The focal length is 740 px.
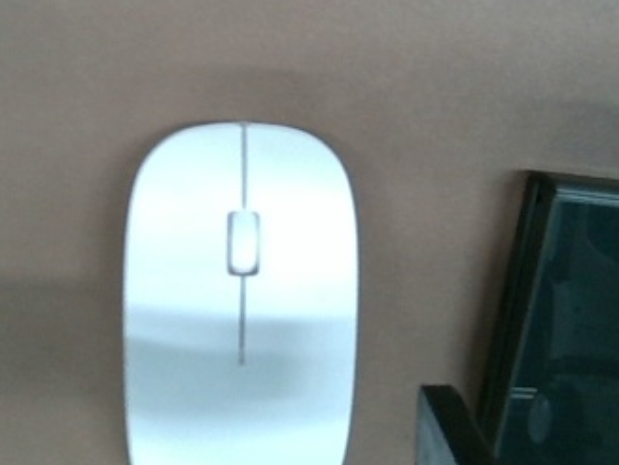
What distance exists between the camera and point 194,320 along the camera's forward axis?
0.578ft

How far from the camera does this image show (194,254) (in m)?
0.172

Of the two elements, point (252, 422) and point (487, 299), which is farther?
point (487, 299)

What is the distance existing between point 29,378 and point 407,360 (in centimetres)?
10.5

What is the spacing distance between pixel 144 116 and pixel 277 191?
4.0 cm

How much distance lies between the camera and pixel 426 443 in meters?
0.152

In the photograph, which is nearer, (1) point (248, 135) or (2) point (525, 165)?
(1) point (248, 135)

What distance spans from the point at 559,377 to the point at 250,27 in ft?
0.401

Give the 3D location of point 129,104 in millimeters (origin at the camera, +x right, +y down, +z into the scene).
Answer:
(-45, -32, 180)

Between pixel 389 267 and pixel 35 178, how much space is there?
0.316 feet

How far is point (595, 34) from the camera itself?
188mm

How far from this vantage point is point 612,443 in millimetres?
213

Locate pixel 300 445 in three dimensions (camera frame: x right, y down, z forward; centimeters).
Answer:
(-0.3, 5.3, 19.2)

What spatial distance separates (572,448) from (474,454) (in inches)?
3.68

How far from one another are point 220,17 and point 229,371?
8.7cm

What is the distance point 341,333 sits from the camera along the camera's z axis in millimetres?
181

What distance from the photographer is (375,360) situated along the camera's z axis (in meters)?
0.211

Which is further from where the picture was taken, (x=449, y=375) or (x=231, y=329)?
(x=449, y=375)

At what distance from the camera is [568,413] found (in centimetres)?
20.8

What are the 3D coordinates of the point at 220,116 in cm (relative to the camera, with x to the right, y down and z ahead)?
(-2.3, -3.0, 18.4)

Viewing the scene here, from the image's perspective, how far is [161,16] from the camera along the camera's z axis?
17.4 centimetres
